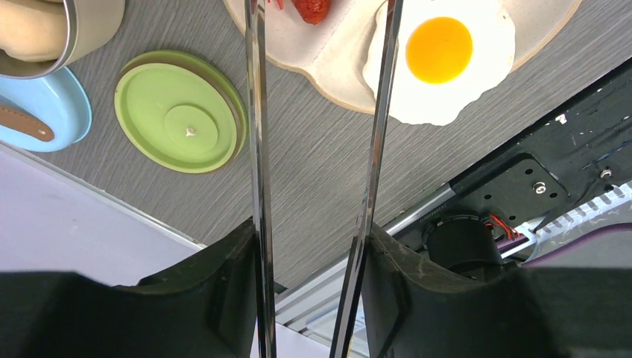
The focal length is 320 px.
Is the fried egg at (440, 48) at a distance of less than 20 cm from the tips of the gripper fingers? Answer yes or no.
Yes

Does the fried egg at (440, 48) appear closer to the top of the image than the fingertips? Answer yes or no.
Yes

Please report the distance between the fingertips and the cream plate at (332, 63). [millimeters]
Approx. 118 mm

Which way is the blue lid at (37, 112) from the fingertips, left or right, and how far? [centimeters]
23.4 cm to the left

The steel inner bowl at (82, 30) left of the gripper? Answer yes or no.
Yes

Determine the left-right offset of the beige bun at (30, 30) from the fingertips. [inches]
6.7 in to the left

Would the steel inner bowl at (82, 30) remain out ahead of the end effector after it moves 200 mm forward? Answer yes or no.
No

